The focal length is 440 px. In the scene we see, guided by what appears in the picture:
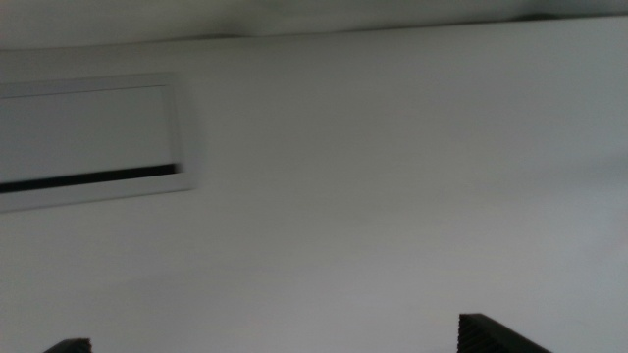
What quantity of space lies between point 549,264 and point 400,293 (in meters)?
0.121

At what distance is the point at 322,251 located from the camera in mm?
349

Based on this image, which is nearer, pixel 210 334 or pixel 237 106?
pixel 210 334

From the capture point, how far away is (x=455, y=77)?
16.43 inches

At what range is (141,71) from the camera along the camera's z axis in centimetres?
40.8

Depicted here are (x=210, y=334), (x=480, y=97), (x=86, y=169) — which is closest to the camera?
(x=210, y=334)

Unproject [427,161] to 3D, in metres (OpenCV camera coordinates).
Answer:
(0.093, -0.015, 0.382)

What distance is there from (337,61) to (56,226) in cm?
27.4

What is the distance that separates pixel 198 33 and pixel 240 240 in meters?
0.203

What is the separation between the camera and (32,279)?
329mm

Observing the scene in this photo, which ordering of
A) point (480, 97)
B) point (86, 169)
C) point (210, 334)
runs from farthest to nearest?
point (480, 97), point (86, 169), point (210, 334)

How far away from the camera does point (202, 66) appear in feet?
1.351

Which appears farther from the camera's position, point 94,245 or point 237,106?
point 237,106

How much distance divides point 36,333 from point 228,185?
6.72 inches

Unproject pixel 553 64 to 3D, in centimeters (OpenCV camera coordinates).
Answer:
(22.8, -11.1, 43.2)

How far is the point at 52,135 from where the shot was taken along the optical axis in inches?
14.72

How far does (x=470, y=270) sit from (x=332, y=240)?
109 millimetres

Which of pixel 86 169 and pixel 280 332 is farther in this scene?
pixel 86 169

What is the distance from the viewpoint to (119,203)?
1.162 feet

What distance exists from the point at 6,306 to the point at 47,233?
0.057m

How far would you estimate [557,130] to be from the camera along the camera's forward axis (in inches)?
15.81

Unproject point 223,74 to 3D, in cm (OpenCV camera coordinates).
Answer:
(-8.8, -9.7, 41.0)

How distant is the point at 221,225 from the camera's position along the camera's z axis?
35.3cm
